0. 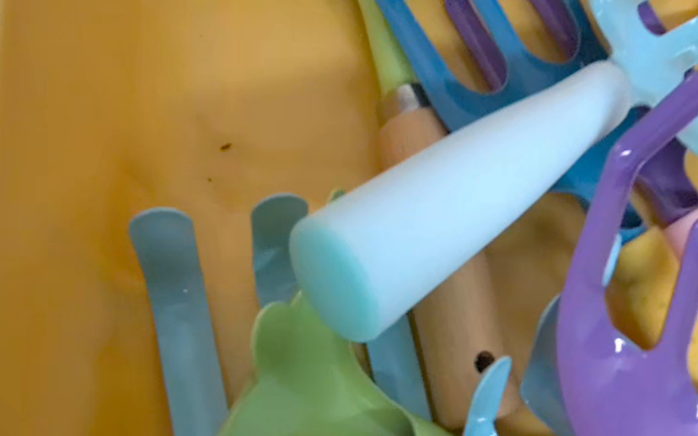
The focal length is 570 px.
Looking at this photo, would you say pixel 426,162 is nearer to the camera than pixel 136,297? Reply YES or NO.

YES.

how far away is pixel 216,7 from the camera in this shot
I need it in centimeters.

18 centimetres.

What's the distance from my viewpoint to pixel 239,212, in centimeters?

16 centimetres.

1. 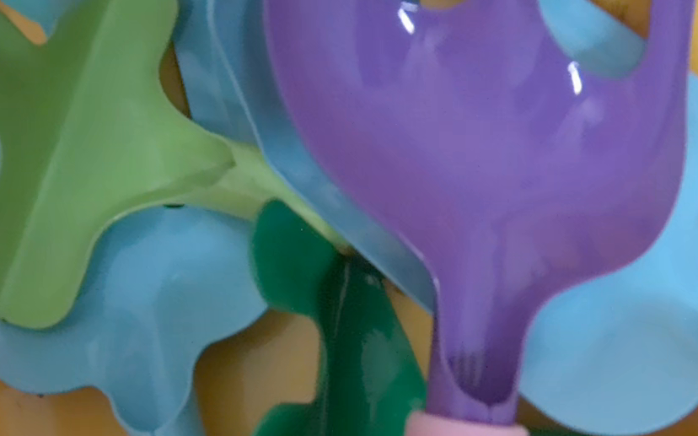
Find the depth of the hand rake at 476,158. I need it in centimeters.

8 centimetres.

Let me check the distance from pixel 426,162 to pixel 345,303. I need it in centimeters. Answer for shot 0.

3 centimetres.

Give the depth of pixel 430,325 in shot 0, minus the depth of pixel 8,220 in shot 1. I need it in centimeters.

2 centimetres.

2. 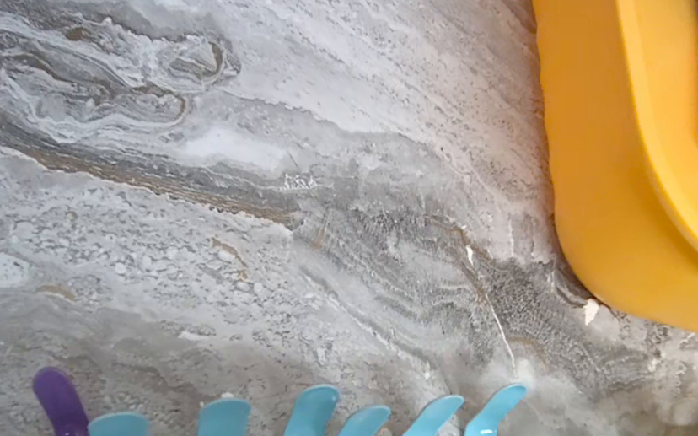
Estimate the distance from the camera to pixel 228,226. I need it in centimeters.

20 centimetres.

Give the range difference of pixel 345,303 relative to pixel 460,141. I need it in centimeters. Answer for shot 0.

-2 centimetres.

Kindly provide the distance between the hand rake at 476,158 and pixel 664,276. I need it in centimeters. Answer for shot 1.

4 centimetres.

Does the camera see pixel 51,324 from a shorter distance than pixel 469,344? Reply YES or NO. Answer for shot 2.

YES.

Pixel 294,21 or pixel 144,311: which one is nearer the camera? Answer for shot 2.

Pixel 144,311.

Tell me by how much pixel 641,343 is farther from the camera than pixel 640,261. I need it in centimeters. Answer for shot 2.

4 centimetres.

